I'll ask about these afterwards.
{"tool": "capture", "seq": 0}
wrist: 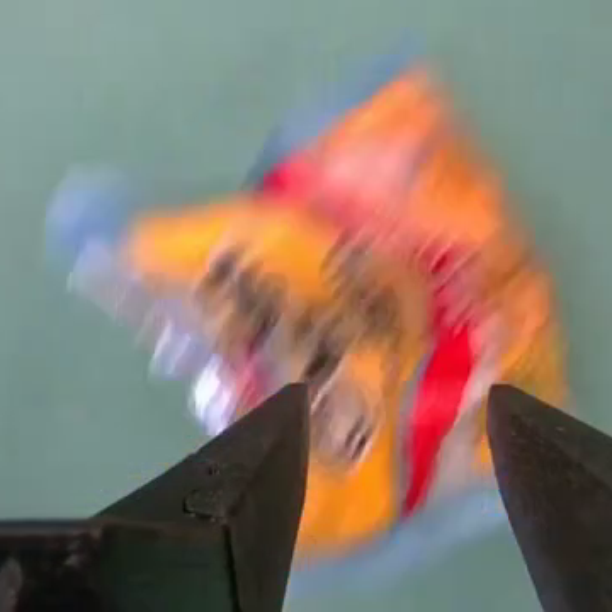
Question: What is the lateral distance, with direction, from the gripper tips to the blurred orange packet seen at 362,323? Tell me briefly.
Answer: 0.006 meters to the left, approximately.

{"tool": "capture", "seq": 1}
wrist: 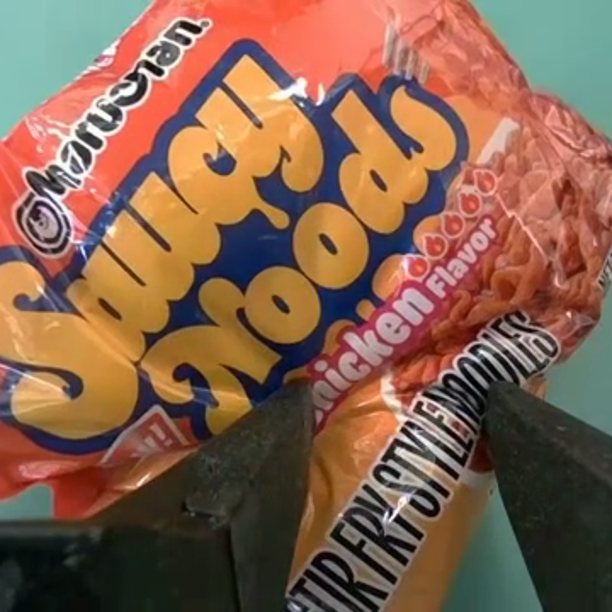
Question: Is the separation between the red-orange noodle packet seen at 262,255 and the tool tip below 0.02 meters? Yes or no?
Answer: No

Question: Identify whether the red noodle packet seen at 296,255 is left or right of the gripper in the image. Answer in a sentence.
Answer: Pretty sure it's left.

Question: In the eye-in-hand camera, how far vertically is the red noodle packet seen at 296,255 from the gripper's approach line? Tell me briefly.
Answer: 0.030 meters up in the wrist view.

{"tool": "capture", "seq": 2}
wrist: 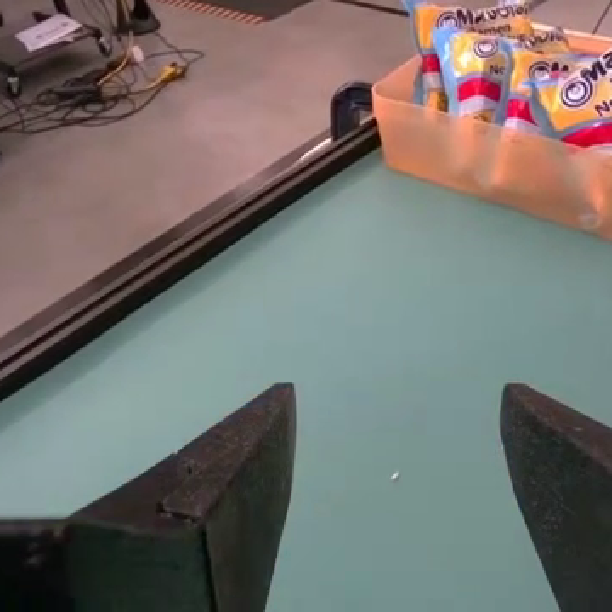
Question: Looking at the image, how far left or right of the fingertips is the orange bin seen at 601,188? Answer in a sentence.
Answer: That's 0.156 meters to the right.

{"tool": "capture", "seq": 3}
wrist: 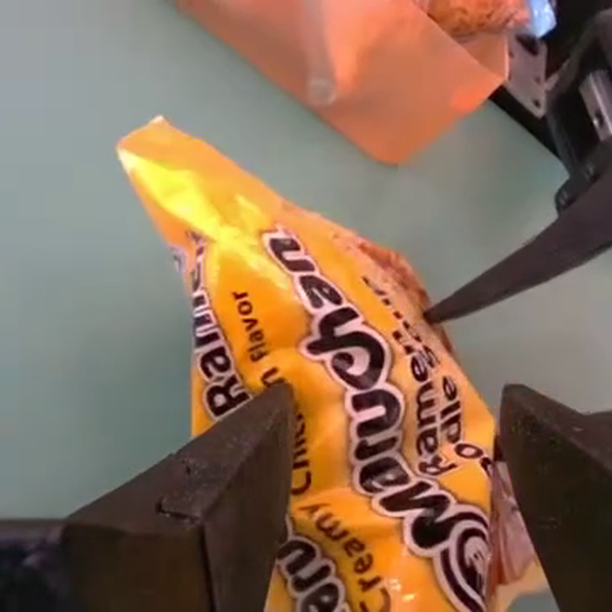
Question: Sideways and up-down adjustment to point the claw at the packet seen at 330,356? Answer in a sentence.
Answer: I'd say 0.014 meters to the left and 0.012 meters up.

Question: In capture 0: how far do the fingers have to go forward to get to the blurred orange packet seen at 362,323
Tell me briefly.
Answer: 0.057 meters or so.

